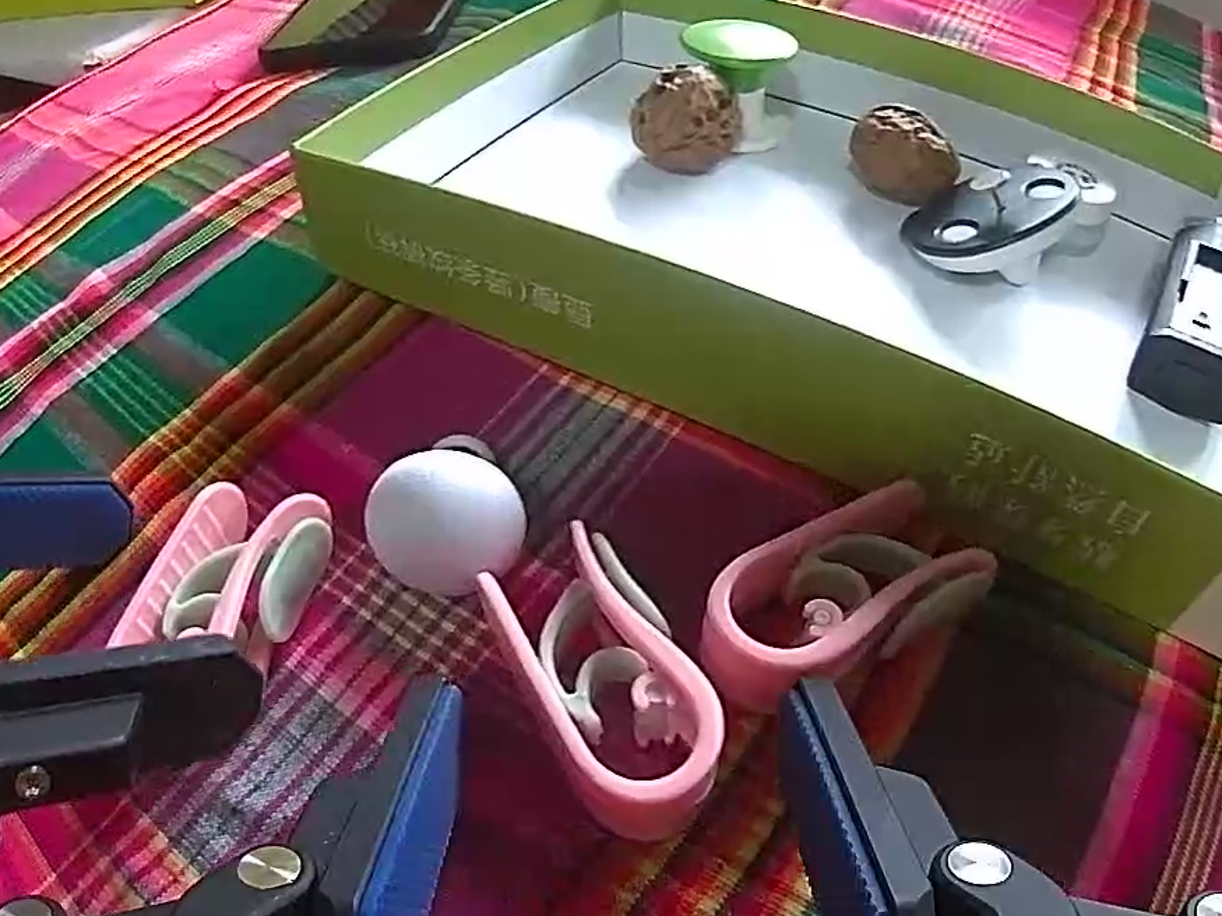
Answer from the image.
Down or up in the picture: which way must the smaller walnut seen at (901,157) go to end up at the white ball seen at (444,515)? down
Going by the photo, to move the smaller walnut seen at (901,157) to where the white ball seen at (444,515) is, would you go right or left? left
Hey, can you tell me whether the white ball seen at (444,515) is closer to the camera or farther from it than the smaller walnut seen at (901,157)? closer
Fingers open to 1 centimeter. Is the white ball seen at (444,515) too wide for them? yes
